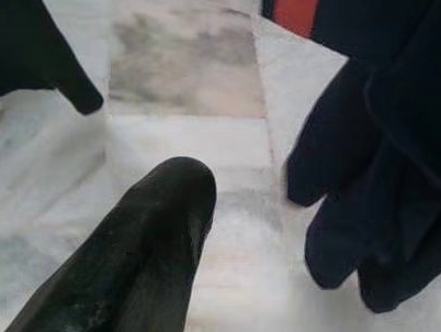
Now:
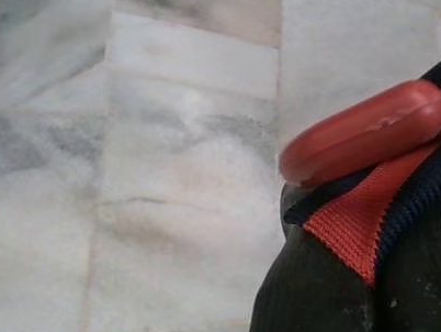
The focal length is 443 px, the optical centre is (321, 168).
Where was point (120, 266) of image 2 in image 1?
out of view
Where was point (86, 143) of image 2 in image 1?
hidden
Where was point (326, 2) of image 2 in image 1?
[301, 66]
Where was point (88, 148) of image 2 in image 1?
hidden
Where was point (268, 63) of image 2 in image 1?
[258, 134]
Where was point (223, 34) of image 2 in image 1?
[212, 116]
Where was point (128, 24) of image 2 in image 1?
[123, 125]
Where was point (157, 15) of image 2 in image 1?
[148, 111]
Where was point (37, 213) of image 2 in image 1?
hidden
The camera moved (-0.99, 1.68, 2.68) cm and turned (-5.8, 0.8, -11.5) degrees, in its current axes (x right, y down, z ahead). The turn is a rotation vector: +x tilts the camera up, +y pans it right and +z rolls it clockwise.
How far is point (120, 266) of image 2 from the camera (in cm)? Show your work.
Match in image 1: out of view, so can't triangulate
Estimated depth ≈ 63.7 cm
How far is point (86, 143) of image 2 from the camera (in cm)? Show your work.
Match in image 1: hidden, so can't triangulate
Estimated depth ≈ 67.5 cm
